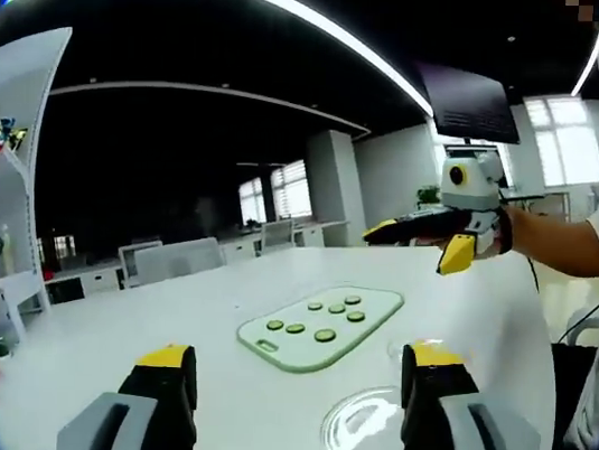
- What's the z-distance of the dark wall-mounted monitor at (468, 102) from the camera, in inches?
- about 29 inches
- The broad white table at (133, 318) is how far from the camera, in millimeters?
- about 456 millimeters
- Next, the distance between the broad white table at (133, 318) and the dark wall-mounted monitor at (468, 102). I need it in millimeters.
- about 1415 millimeters
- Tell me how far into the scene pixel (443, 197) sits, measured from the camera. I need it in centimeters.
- about 28 centimeters
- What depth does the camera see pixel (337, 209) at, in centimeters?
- about 465 centimeters
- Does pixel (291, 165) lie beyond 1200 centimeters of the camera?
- no
